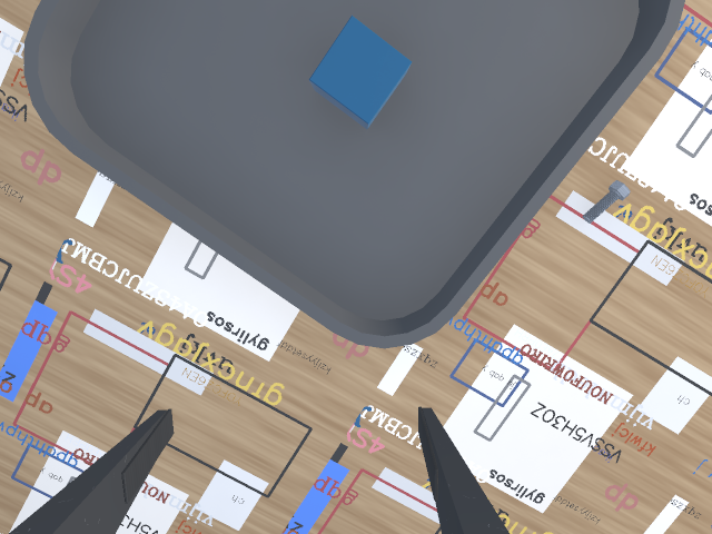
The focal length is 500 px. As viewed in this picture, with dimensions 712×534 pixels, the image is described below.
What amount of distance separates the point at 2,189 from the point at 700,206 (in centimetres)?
37.3

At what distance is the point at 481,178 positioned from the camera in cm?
26.1

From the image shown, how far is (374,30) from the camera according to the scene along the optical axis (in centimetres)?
24.6

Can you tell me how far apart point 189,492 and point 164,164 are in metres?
0.195

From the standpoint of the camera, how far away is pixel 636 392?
0.943 feet

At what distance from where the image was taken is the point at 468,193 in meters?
0.262

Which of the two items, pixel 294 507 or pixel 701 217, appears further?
pixel 294 507

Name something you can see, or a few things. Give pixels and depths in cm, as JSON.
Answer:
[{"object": "bolt", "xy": [607, 200], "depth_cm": 25.9}, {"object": "block", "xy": [359, 72], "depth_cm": 21.9}, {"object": "tray", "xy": [316, 174], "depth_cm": 26.0}]

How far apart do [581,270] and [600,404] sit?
3.20 inches

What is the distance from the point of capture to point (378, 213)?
264mm

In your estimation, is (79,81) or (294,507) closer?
(79,81)

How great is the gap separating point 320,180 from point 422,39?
86mm

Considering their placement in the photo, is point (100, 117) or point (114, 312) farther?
point (114, 312)

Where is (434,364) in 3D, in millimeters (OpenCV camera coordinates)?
(45, 56, 284)

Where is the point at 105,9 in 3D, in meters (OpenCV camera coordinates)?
(-0.124, -0.127, 0.245)

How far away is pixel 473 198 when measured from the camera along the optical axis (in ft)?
0.862

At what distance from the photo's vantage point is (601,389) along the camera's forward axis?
287 millimetres

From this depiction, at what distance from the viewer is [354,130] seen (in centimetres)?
25.6
